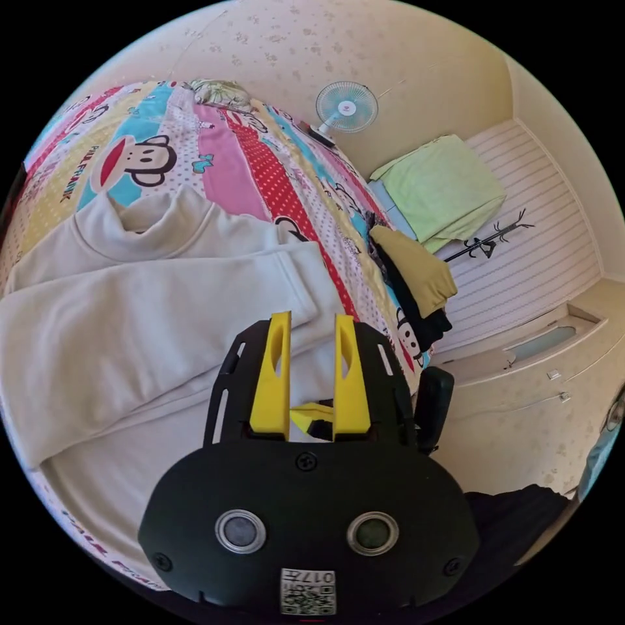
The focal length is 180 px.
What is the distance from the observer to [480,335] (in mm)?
1547

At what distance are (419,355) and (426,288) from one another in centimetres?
18.0

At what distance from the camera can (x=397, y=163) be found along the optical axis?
1.206m

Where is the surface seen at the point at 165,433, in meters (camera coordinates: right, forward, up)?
(-0.123, 0.104, -0.093)

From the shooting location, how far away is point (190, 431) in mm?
118

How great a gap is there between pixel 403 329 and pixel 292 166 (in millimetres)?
520

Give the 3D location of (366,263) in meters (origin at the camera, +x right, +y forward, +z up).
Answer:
(0.128, 0.434, 0.139)

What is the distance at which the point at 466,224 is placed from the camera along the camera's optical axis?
1117mm

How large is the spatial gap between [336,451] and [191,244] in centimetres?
21.2

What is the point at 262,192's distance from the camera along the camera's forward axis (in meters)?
0.281

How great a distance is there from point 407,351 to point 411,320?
9.9cm

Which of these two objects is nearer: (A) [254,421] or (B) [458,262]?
(A) [254,421]

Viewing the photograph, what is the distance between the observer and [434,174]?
1067mm

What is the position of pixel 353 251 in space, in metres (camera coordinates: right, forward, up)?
(0.089, 0.405, 0.157)

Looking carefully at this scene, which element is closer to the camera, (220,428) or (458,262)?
(220,428)

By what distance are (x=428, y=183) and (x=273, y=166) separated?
154.2cm

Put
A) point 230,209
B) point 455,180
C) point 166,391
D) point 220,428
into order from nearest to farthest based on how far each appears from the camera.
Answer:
point 220,428, point 166,391, point 230,209, point 455,180

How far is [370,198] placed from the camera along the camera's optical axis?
730 mm

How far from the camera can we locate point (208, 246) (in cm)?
17.4

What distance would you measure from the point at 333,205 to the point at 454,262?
171.1cm

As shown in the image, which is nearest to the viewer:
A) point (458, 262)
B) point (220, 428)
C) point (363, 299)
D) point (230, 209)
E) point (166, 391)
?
point (220, 428)

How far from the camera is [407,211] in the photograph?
52.32 inches

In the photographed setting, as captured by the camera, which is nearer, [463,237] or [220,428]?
[220,428]
